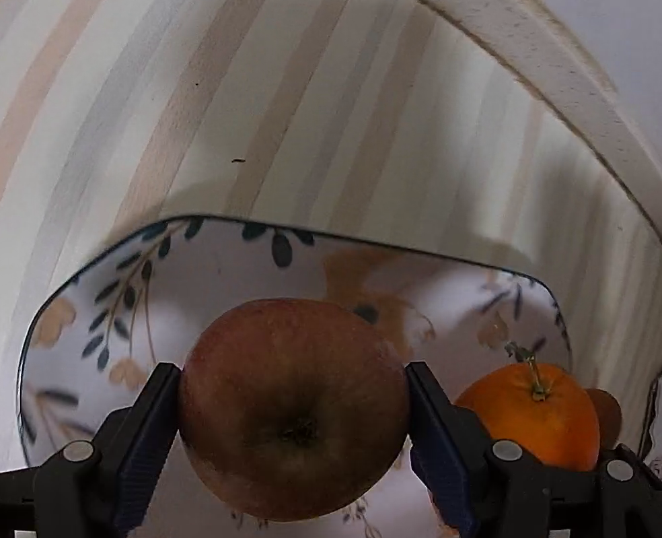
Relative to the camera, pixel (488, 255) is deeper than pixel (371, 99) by 0.037 m.
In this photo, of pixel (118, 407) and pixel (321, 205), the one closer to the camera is pixel (118, 407).
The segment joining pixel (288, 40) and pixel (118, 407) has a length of 0.169 m.
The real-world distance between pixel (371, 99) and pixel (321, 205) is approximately 0.056 m.
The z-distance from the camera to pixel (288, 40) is 0.161 m.
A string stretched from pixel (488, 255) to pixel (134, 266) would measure 0.176 m.
